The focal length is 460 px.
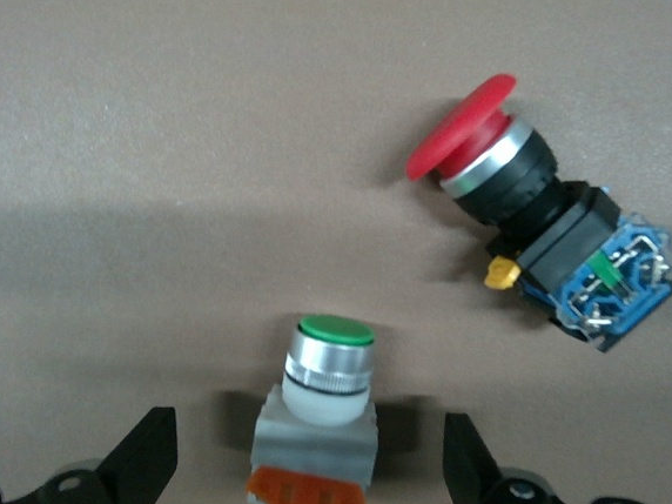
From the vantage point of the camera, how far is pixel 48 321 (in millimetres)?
160

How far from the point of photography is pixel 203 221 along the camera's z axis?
0.507 feet

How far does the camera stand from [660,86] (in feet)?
0.471

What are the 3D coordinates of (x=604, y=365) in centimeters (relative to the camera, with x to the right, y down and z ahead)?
(9.2, 3.9, 15.3)

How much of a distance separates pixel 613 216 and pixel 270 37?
11.5cm

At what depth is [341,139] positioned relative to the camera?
15.0 centimetres

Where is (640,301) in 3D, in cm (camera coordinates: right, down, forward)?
(8.0, 1.3, 11.8)

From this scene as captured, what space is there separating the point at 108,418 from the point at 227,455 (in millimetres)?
45

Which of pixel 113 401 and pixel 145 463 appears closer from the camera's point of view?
pixel 145 463

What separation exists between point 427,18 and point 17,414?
0.198 metres

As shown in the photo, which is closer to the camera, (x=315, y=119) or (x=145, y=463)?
(x=145, y=463)

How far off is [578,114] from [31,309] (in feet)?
0.645

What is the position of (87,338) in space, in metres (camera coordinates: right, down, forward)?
(-0.088, 0.031, 0.160)

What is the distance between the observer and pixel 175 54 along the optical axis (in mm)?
149

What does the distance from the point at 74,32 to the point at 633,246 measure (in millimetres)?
180

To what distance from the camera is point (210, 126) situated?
0.151 meters

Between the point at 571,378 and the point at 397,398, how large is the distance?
60mm

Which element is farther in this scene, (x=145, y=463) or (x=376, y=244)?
(x=376, y=244)

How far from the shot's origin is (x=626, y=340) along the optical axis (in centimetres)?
15.1

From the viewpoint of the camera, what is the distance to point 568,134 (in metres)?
0.146

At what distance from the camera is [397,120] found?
0.487 feet
